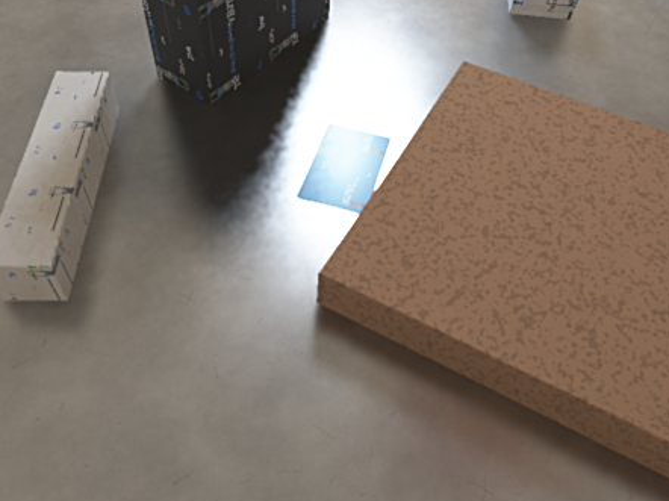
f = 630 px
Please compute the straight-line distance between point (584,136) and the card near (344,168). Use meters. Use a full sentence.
Between point (584,136) and the card near (344,168), the distance is 0.180 meters.
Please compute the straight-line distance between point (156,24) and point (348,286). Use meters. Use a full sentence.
Between point (156,24) and point (348,286), the distance is 0.274 meters.
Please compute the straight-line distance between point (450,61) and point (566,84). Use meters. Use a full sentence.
Between point (450,61) and point (566,84), the distance is 0.104 meters.
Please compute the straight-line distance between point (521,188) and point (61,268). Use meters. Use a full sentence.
Between point (521,188) and point (61,268), the distance is 0.309 meters.
